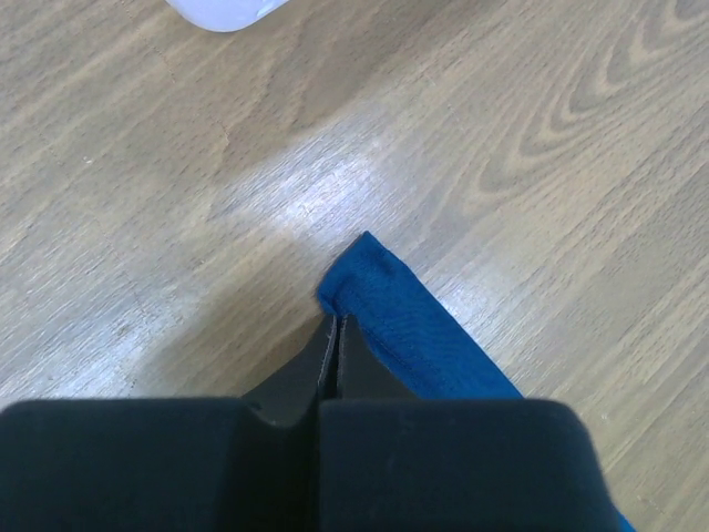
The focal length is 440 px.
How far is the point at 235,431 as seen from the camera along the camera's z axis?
0.04 metres

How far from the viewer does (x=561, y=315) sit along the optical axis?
17.3cm

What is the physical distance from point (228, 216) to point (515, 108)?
116 millimetres

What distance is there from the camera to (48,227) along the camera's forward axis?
0.444ft

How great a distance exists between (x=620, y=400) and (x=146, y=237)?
19.4 centimetres

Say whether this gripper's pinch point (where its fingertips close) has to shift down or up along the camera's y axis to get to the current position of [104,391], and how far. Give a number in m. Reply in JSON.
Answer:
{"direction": "down", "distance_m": 0.020}

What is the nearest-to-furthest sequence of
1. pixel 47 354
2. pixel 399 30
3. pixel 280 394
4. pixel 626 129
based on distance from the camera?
pixel 280 394 < pixel 47 354 < pixel 399 30 < pixel 626 129

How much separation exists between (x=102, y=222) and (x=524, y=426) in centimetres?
14.4

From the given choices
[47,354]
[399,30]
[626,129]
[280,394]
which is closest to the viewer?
[280,394]

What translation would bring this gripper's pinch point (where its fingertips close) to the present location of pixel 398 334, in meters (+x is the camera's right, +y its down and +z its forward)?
(0.021, 0.004, 0.009)

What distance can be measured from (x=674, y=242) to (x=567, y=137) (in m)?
0.07

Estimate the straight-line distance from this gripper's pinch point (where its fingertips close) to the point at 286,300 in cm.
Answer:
2.0

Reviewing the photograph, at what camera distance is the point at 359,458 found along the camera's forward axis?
0.102ft

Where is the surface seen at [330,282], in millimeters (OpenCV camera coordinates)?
(-9, 5, 153)

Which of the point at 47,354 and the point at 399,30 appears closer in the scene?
the point at 47,354

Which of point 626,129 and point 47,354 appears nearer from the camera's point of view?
point 47,354

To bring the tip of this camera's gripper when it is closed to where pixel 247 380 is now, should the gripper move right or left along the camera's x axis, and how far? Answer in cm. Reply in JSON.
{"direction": "left", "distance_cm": 3.2}

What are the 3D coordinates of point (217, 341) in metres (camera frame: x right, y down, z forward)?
(-0.047, 0.025, 0.146)

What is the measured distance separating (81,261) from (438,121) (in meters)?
0.13

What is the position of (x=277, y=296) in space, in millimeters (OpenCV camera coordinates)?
(-28, 10, 150)

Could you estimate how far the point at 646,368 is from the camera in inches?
7.18

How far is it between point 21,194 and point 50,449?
0.445ft

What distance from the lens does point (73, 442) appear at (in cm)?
3.2

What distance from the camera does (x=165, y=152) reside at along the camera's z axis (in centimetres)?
14.2

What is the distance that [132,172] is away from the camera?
0.14 meters

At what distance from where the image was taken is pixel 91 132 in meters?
0.14

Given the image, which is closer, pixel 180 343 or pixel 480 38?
pixel 180 343
